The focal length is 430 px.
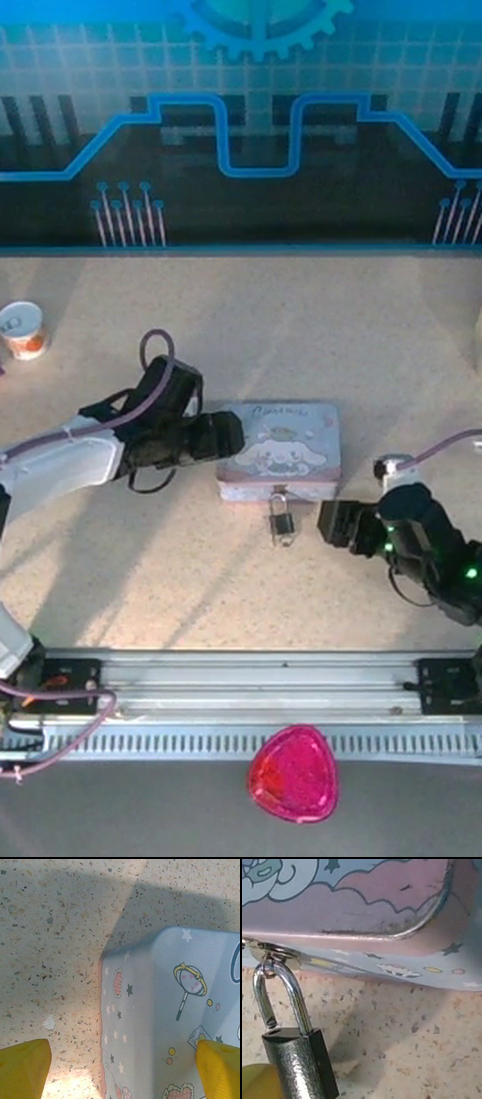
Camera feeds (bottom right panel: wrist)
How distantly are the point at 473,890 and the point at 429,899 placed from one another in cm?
1.9

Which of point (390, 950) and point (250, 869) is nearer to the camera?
point (390, 950)

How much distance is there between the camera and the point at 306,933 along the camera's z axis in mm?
124

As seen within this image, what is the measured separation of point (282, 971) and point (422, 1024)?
0.06 metres

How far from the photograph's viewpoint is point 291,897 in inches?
5.16

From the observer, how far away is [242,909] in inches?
5.60

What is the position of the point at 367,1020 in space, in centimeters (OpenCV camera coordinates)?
(0.3, 1.8, 19.4)

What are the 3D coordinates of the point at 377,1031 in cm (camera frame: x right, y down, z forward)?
(0.7, 2.2, 18.9)

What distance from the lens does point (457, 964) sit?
0.425 feet

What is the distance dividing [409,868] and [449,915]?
0.053 feet

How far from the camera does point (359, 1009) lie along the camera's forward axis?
7.78 inches

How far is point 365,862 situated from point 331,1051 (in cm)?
10.5

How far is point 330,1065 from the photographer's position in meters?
0.18

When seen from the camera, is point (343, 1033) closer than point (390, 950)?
No

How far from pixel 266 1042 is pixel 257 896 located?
2.69 inches

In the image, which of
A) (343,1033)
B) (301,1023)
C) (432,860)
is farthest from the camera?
(343,1033)

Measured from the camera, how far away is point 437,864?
105 millimetres

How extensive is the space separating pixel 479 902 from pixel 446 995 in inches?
2.46

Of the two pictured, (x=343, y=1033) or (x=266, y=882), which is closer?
(x=266, y=882)

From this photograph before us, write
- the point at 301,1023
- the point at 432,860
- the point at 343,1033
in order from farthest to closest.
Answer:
the point at 343,1033 > the point at 301,1023 > the point at 432,860

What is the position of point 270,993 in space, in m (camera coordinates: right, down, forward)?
(-0.046, 0.007, 0.233)

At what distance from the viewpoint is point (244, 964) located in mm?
227

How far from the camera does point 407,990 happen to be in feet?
0.61
